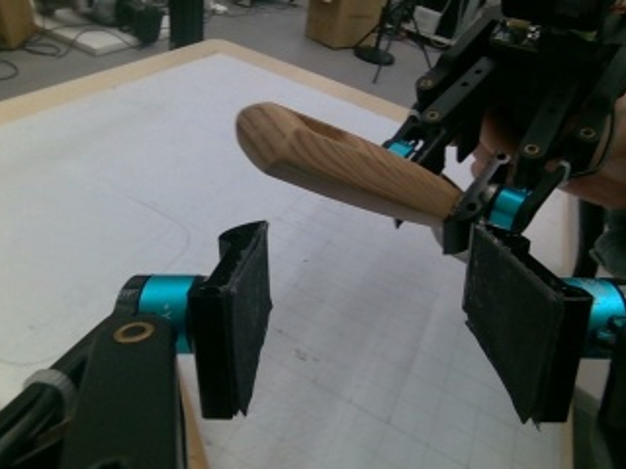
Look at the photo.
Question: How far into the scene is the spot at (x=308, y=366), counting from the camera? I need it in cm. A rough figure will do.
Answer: About 26 centimeters.

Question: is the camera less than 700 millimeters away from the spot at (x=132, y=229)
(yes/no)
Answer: Yes.

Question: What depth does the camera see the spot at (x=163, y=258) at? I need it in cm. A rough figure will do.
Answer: About 30 centimeters.

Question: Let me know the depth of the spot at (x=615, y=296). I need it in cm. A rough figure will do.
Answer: About 7 centimeters.

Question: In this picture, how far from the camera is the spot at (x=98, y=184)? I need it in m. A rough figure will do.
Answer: About 0.35 meters.

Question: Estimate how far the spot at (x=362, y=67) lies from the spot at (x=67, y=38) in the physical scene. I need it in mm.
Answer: About 1618 millimeters.

